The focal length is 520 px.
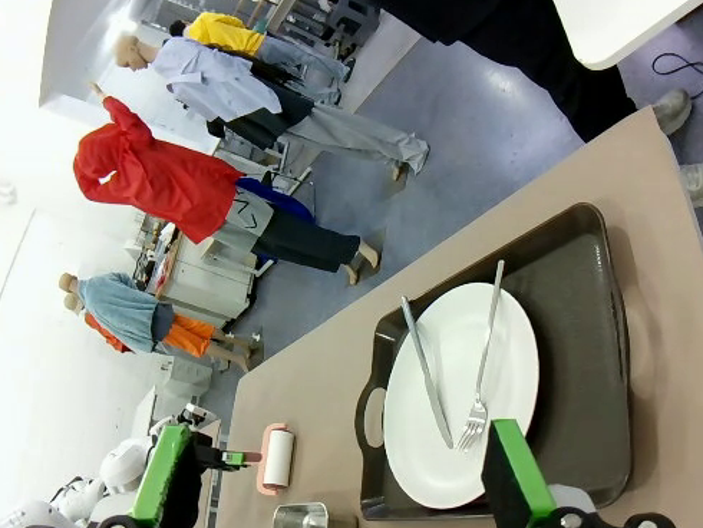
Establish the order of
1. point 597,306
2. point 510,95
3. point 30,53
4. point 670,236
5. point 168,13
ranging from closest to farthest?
point 670,236
point 597,306
point 510,95
point 30,53
point 168,13

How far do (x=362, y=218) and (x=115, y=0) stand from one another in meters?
3.028

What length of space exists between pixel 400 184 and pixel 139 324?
2292 mm

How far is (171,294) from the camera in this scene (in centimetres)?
422.2

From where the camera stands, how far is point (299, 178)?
4618 millimetres

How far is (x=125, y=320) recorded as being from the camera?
12.165 feet

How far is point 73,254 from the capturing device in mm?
4885

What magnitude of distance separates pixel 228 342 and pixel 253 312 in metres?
0.386

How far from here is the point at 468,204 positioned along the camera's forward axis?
86.01 inches

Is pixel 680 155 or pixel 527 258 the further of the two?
pixel 680 155

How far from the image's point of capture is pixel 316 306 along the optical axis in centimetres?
330.9

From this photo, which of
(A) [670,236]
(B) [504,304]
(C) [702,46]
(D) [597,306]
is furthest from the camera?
(C) [702,46]

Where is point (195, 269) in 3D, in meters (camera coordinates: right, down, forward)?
(-1.329, 0.033, 4.319)

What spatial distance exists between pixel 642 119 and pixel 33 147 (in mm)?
5208

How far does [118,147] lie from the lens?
241.3 cm

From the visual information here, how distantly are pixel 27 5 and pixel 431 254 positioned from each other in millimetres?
3765

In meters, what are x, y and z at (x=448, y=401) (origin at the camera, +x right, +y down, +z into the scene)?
(0.112, 0.156, 0.577)

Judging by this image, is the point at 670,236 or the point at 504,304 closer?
the point at 670,236

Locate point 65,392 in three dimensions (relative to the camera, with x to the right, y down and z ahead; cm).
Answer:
(-275.2, 119.5, 437.0)

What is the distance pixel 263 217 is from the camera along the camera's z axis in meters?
2.617

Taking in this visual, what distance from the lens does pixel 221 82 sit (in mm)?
2233

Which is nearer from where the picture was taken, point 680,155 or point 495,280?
point 495,280

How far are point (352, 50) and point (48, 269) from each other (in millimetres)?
3663
